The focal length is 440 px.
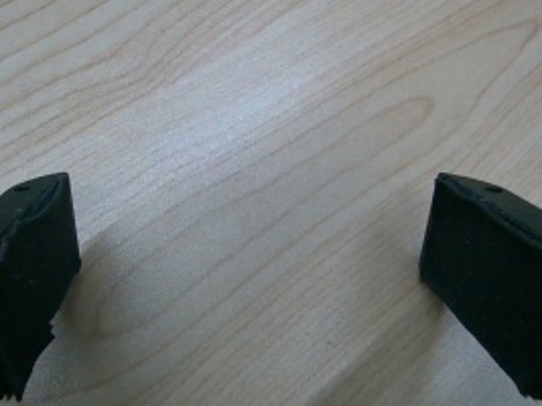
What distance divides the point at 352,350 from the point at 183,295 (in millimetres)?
40

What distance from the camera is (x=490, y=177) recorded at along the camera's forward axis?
0.393 feet

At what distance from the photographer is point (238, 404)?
3.63 inches

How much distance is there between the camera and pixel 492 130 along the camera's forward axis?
0.126 m

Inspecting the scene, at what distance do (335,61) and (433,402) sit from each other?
3.60 inches

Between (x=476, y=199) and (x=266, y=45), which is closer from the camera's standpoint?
(x=476, y=199)

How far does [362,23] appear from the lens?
139 millimetres

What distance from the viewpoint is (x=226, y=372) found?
0.094 meters

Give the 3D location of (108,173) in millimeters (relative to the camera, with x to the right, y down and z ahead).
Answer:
(-41, -8, 108)

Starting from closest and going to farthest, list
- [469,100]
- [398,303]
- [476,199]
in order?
1. [476,199]
2. [398,303]
3. [469,100]

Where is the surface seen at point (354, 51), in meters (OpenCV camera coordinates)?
(0.024, -0.044, 0.133)

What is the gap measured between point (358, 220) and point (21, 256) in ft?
0.251

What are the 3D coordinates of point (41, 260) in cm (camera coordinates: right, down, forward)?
(-3.9, 1.0, 7.1)

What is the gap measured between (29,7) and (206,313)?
0.356ft

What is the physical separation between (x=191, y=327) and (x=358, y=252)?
43 mm

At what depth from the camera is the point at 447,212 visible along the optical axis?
9.2 centimetres

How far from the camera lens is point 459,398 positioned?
0.098m

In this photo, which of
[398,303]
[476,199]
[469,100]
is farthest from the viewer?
[469,100]

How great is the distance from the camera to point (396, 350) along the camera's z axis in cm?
10.1

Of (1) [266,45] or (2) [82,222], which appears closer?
(2) [82,222]

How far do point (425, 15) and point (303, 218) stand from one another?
8.0 centimetres

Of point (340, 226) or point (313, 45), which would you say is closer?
point (340, 226)

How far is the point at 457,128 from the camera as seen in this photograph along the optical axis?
0.126m
